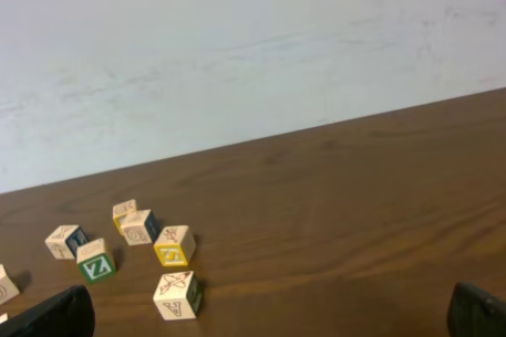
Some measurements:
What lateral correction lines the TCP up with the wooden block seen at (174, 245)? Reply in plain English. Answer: Should be 0.093 m left.
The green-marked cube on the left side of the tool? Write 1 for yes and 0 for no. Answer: 1
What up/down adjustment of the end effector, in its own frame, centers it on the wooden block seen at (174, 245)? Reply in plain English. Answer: Shift 0.139 m down.
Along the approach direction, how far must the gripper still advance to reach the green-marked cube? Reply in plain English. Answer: That'd be 0.229 m.
